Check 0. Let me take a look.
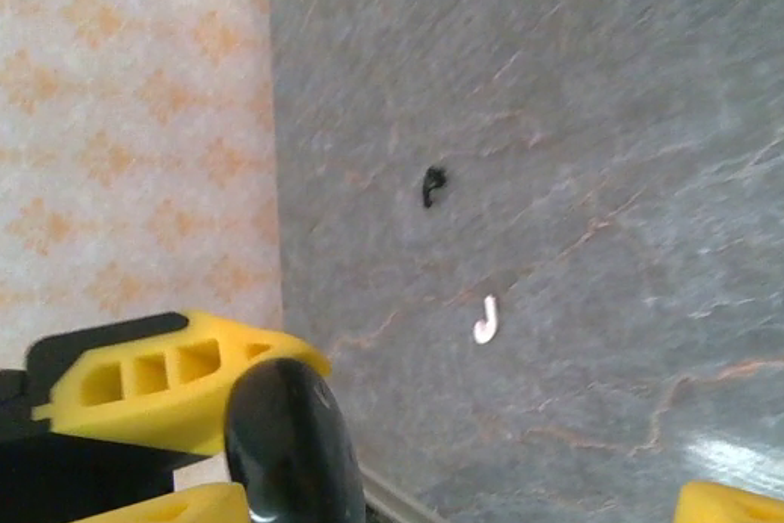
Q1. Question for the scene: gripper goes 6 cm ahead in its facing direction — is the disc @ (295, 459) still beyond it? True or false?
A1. false

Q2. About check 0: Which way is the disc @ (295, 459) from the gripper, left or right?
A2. left

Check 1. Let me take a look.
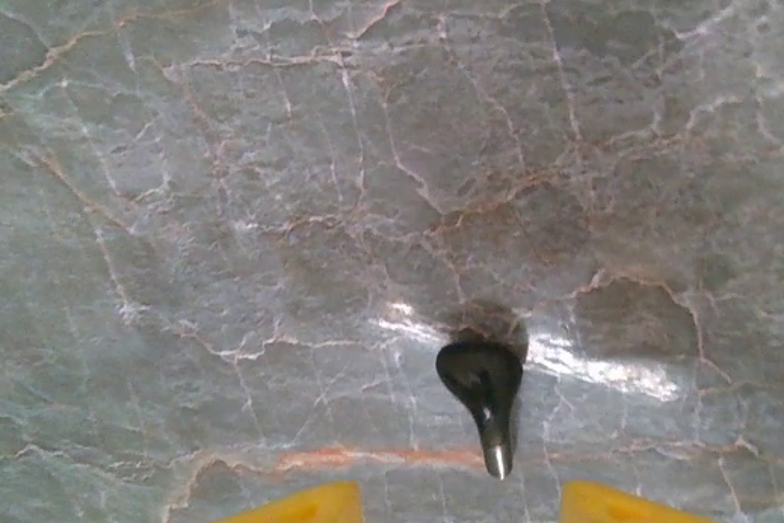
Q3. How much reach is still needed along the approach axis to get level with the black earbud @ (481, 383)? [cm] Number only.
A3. 2.4

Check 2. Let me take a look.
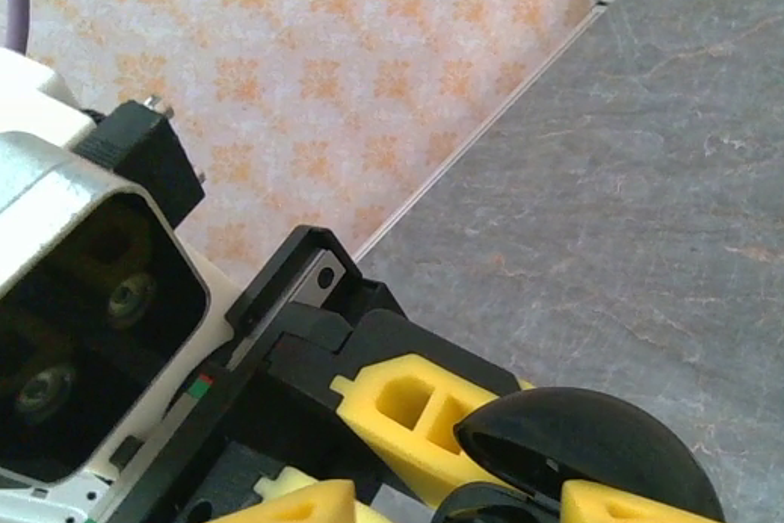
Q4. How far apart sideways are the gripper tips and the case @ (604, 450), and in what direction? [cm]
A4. 2.1 right

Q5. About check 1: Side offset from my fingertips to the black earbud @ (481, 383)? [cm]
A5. 0.4 right

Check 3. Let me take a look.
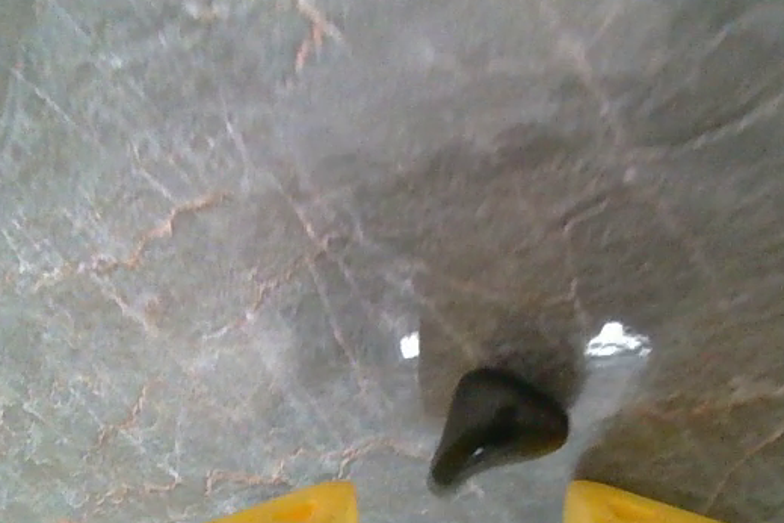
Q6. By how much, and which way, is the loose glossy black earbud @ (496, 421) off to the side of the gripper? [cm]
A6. 0.5 right

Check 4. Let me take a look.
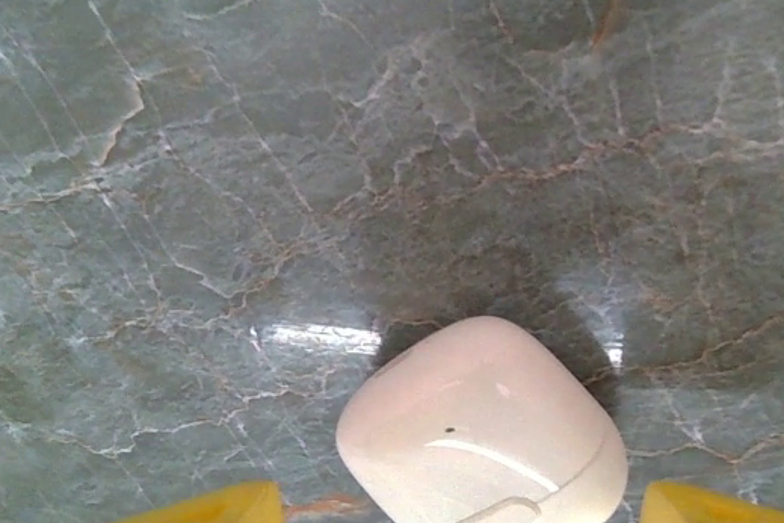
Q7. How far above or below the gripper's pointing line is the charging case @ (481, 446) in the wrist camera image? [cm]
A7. 0.9 up

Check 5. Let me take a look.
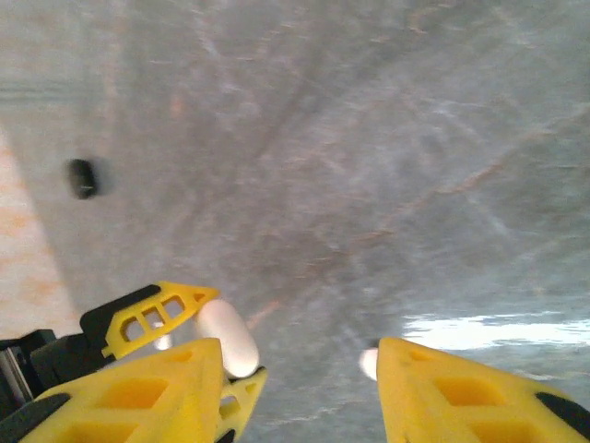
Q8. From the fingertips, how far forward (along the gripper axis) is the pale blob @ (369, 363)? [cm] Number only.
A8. 8.0

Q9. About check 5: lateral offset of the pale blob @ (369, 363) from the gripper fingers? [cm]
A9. 4.0 right

